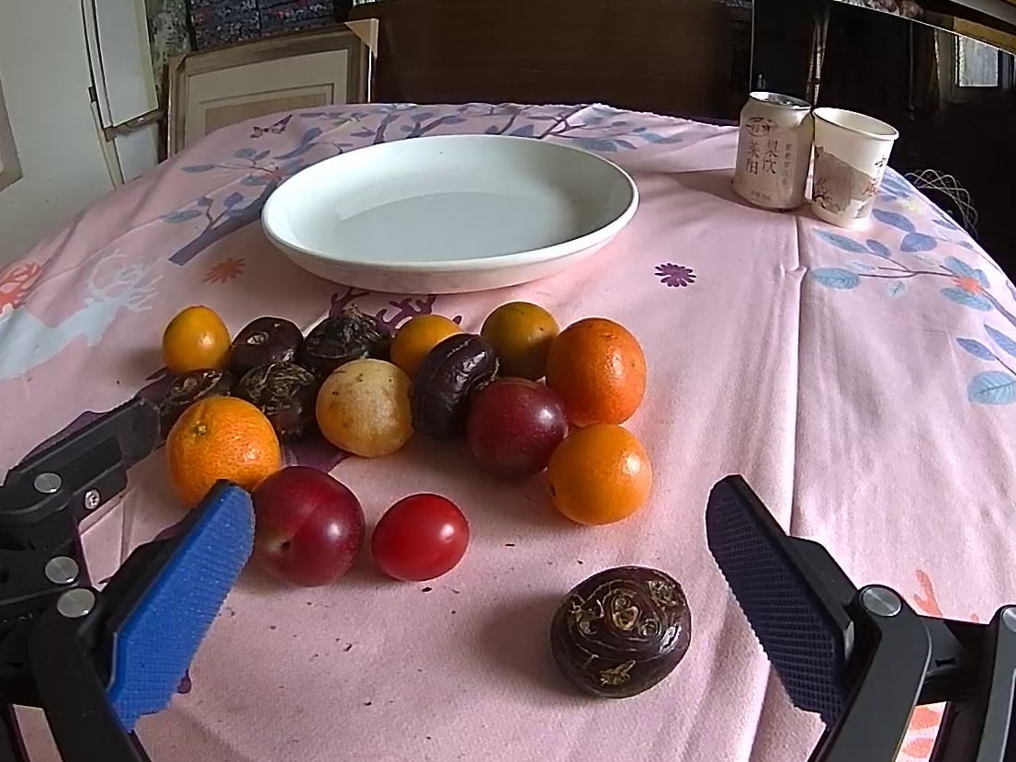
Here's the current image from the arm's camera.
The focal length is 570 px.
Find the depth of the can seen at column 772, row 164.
15.7 inches
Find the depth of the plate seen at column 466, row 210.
16.5 inches
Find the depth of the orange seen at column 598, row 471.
7.1 inches
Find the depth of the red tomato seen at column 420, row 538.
6.6 inches
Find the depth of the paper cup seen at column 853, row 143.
13.4 inches
